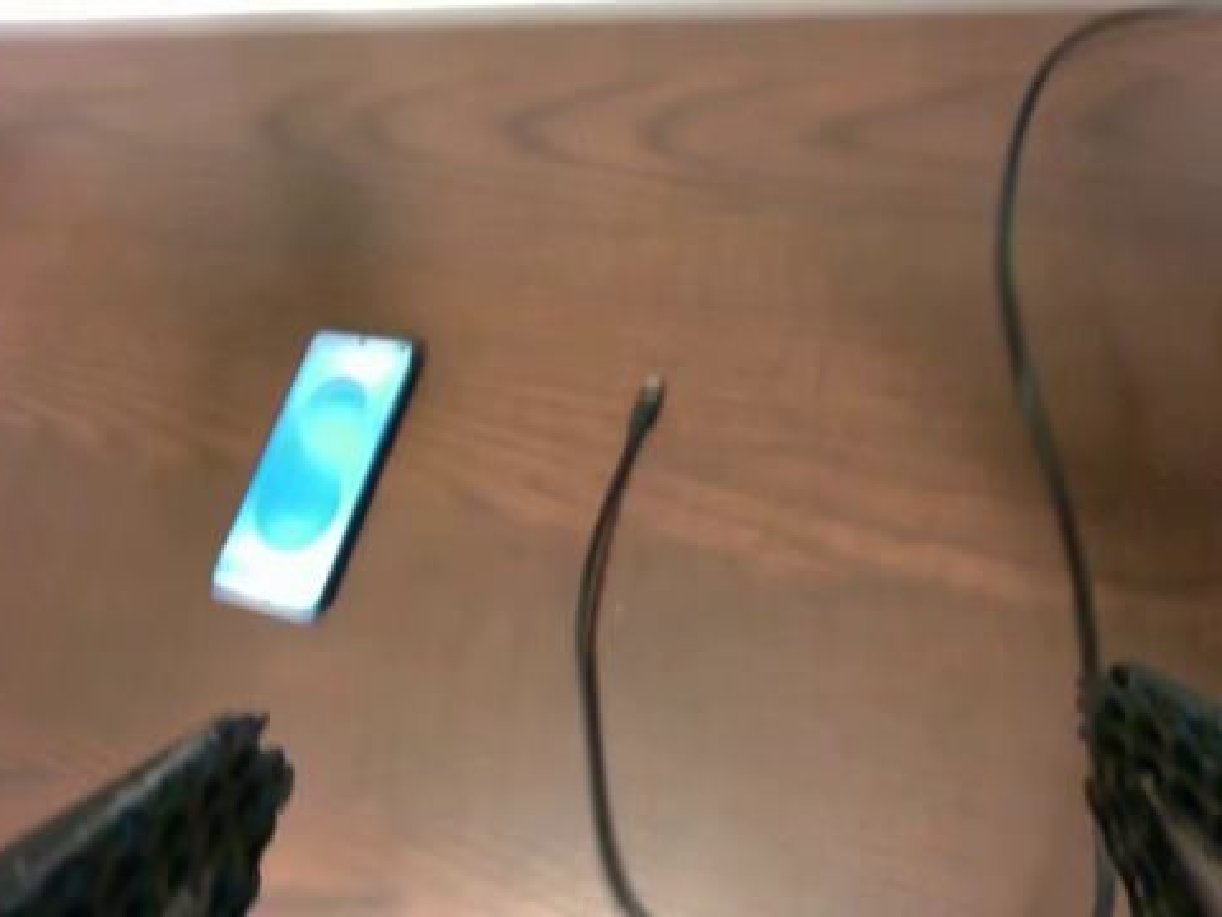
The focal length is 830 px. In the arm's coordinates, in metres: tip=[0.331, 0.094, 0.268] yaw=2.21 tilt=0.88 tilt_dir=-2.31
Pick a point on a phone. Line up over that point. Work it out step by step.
Phone: at (286, 548)
Where the gripper would land: (797, 812)
Offset right in the image ≈ -0.255 m
Offset up in the image ≈ 0.125 m
Image right, in the arm's axes = (cos(yaw), sin(yaw)) = (cos(2.21), sin(2.21)) = (-0.597, 0.803)
Image up, in the arm's axes = (-sin(yaw), cos(yaw)) = (-0.803, -0.597)
Move = offset right · image right + offset up · image up = -0.255 · (-0.597, 0.803) + 0.125 · (-0.803, -0.597) = (0.052, -0.279) m
New position = tip + move = (0.331, 0.094) + (0.052, -0.279) = (0.383, -0.185) m
Distance to move = √(0.052² + (-0.279)²) = 0.284 m
Lined up before moving (within 0.02 m)? 0.284 ≥ 0.02, so no
